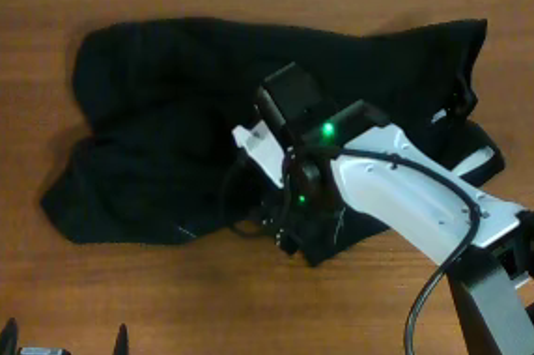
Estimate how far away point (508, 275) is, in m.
0.538
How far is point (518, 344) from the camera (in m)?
0.544
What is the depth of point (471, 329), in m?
0.571
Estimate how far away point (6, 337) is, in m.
0.748
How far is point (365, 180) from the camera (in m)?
0.665
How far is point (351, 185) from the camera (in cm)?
68.6
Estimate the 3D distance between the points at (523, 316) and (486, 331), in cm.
2.5
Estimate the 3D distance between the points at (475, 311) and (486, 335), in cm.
1.9
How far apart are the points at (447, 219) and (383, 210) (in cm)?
8.7
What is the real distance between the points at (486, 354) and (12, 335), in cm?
42.9
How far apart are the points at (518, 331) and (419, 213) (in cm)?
11.5
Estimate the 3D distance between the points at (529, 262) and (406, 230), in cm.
10.4
